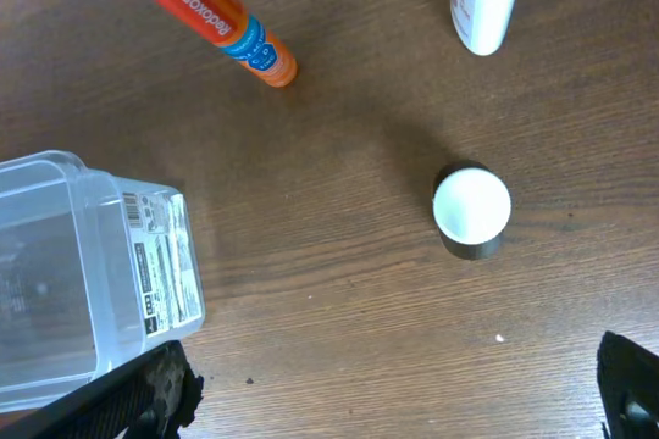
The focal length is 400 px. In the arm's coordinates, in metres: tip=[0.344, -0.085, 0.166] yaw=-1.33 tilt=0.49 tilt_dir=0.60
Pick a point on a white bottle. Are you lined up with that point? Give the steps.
White bottle: at (481, 22)
Spot straight below the gripper: (425, 277)
Error right in the image ~ 0.034 m
Error up in the image ~ 0.146 m
Image right, in the arm's axes = (cos(yaw), sin(yaw)) = (cos(-1.33), sin(-1.33)) = (0.238, -0.971)
Image up, in the arm's axes = (-sin(yaw), cos(yaw)) = (0.971, 0.238)
Move = error right * image right + error up * image up = 0.034 * (0.238, -0.971) + 0.146 * (0.971, 0.238) = (0.150, 0.002) m
Target = tip + move = (0.344, -0.085) + (0.150, 0.002) = (0.494, -0.083) m
Length of the move = sqrt(0.150**2 + 0.002**2) = 0.150 m
Lined up (within 0.02 m)? 0.150 >= 0.02, so no
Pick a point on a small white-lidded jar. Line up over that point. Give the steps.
Small white-lidded jar: at (471, 210)
Spot straight below the gripper: (425, 277)
Error right in the image ~ 0.025 m
Error up in the image ~ 0.039 m
Image right, in the arm's axes = (cos(yaw), sin(yaw)) = (cos(-1.33), sin(-1.33)) = (0.238, -0.971)
Image up, in the arm's axes = (-sin(yaw), cos(yaw)) = (0.971, 0.238)
Move = error right * image right + error up * image up = 0.025 * (0.238, -0.971) + 0.039 * (0.971, 0.238) = (0.044, -0.015) m
Target = tip + move = (0.344, -0.085) + (0.044, -0.015) = (0.388, -0.100) m
Length of the move = sqrt(0.044**2 + (-0.015)**2) = 0.046 m
Lined up to begin with (within 0.02 m)? 0.046 >= 0.02, so no
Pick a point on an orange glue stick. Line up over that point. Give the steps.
Orange glue stick: at (228, 35)
Spot straight below the gripper: (425, 277)
Error right in the image ~ -0.100 m
Error up in the image ~ 0.135 m
Image right, in the arm's axes = (cos(yaw), sin(yaw)) = (cos(-1.33), sin(-1.33)) = (0.238, -0.971)
Image up, in the arm's axes = (-sin(yaw), cos(yaw)) = (0.971, 0.238)
Move = error right * image right + error up * image up = -0.100 * (0.238, -0.971) + 0.135 * (0.971, 0.238) = (0.107, 0.129) m
Target = tip + move = (0.344, -0.085) + (0.107, 0.129) = (0.451, 0.044) m
Length of the move = sqrt(0.107**2 + 0.129**2) = 0.168 m
Lined up to begin with (within 0.02 m)? 0.168 >= 0.02, so no
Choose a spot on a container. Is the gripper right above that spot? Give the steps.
Container: at (118, 262)
Spot straight below the gripper: (425, 277)
Error right in the image ~ -0.165 m
Error up in the image ~ 0.012 m
Image right, in the arm's axes = (cos(yaw), sin(yaw)) = (cos(-1.33), sin(-1.33)) = (0.238, -0.971)
Image up, in the arm's axes = (-sin(yaw), cos(yaw)) = (0.971, 0.238)
Move = error right * image right + error up * image up = -0.165 * (0.238, -0.971) + 0.012 * (0.971, 0.238) = (-0.028, 0.163) m
Target = tip + move = (0.344, -0.085) + (-0.028, 0.163) = (0.316, 0.078) m
Length of the move = sqrt((-0.028)**2 + 0.163**2) = 0.165 m
Lined up (within 0.02 m)? 0.165 >= 0.02, so no
